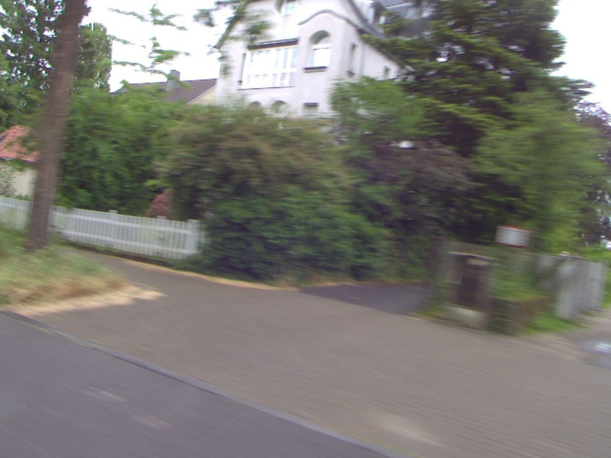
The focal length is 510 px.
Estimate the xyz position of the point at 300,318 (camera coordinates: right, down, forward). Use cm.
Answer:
(-7, 128, 761)

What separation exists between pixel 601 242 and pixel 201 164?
4964cm

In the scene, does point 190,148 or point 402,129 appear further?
point 402,129

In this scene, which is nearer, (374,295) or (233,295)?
(233,295)

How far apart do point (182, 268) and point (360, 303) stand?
12.8ft

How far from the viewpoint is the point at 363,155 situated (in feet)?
44.5

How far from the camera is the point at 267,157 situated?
9910 millimetres

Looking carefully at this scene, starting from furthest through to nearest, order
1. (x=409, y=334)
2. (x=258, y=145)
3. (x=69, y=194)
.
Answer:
(x=69, y=194) > (x=258, y=145) > (x=409, y=334)

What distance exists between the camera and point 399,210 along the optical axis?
13797mm

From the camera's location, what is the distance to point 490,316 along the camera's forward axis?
28.3 ft

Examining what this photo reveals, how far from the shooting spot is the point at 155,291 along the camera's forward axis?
27.3 ft

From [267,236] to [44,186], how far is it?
4.06m

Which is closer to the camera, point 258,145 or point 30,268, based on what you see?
point 30,268

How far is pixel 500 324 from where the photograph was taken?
8.56m

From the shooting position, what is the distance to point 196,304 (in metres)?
7.72

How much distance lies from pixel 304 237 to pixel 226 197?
5.86ft

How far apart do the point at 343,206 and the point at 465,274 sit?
4.71m

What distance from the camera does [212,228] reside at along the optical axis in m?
10.5

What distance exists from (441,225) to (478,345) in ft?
42.4

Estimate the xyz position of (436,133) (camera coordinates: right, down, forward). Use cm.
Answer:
(421, -298, 1675)

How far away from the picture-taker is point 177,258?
11.1 metres

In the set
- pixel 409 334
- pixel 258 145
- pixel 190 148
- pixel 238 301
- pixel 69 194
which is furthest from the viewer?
pixel 69 194

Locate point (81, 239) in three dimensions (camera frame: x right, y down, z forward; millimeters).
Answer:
(-5574, 248, 12602)
